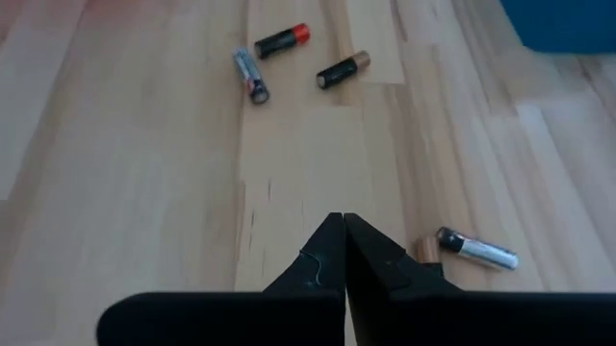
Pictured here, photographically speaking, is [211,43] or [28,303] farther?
[211,43]

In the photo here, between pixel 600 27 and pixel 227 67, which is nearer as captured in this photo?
pixel 227 67

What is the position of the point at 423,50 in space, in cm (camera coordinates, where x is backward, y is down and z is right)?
(-28.3, -11.3, 10.3)

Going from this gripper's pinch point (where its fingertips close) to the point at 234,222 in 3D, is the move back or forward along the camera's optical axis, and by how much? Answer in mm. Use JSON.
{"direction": "forward", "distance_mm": 86}

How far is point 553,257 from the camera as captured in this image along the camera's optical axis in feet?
0.685

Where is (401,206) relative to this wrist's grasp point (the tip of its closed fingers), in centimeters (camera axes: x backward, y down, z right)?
(-10.4, 0.3, 5.1)

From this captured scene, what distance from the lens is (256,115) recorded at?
232 mm

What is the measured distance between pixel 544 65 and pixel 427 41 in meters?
0.114

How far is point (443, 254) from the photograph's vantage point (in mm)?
201

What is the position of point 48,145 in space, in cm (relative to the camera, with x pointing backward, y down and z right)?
(-20.4, -1.9, -17.4)

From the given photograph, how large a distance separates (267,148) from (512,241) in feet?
0.591

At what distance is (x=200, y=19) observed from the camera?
26.9 cm

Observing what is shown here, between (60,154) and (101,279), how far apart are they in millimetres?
91

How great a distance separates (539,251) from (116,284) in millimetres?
266

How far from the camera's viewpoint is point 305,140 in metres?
0.227

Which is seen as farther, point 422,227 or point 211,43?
point 211,43

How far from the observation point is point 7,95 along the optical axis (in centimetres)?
21.7

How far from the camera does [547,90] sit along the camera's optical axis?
0.278 m

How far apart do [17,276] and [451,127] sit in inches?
11.77

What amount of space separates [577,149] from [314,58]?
0.749 ft

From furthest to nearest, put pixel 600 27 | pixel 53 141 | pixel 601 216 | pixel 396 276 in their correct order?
1. pixel 600 27
2. pixel 601 216
3. pixel 53 141
4. pixel 396 276

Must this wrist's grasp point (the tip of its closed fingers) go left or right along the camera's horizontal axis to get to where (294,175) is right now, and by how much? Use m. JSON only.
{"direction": "left", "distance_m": 0.022}

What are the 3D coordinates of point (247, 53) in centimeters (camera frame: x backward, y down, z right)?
(-24.7, -9.6, -5.0)

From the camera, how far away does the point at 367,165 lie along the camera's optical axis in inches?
8.81

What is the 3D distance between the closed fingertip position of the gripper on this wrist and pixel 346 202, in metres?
0.101

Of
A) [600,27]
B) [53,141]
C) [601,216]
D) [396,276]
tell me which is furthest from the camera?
[600,27]

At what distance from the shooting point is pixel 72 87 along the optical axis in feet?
0.738
